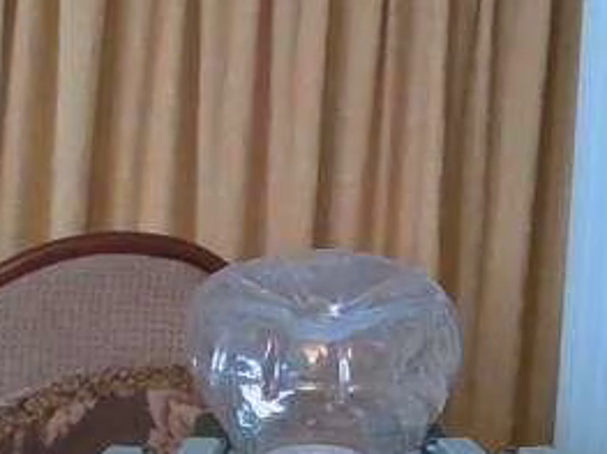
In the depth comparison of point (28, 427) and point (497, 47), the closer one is point (28, 427).
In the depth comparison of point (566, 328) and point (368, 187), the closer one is point (566, 328).
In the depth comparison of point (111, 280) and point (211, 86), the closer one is point (111, 280).
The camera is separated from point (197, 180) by 2.29 meters.
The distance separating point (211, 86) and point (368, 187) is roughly 0.50 meters.
